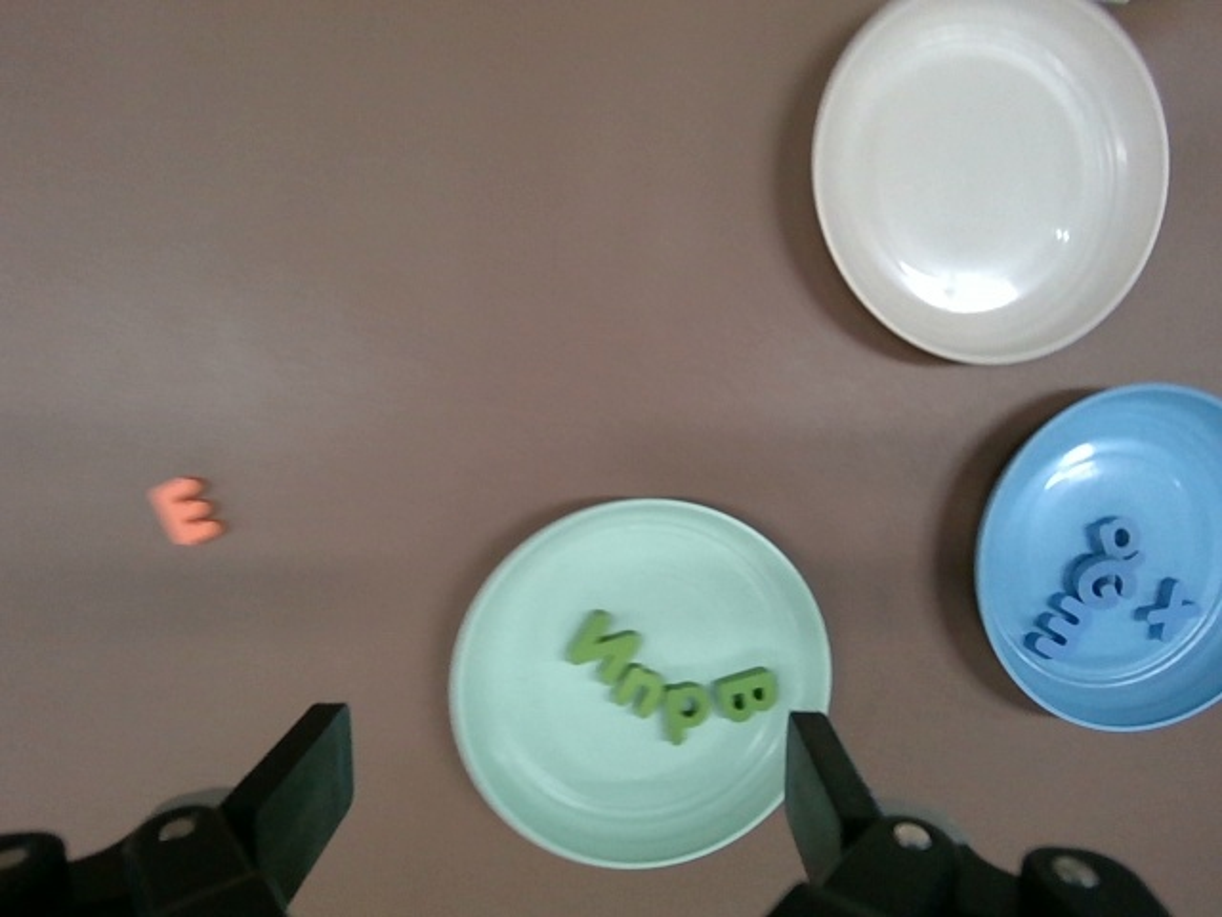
Q1. With 12 o'clock as straight ahead, which is closer to the direction of the empty cream plate at x=991, y=172 for a viewer in front of the camera looking back at it: 3 o'clock or 9 o'clock? Return JSON.
A1. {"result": "9 o'clock"}

Q2. If the orange letter were dragged vertically to the bottom of the photo, would the bottom-left quarter contain it? Return JSON.
A2. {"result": "yes"}

Q3. Where should a robot be, right or left of the blue plate at x=1012, y=575, to push it away from the side edge of the picture it's nearest? Return JSON.
A3. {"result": "right"}

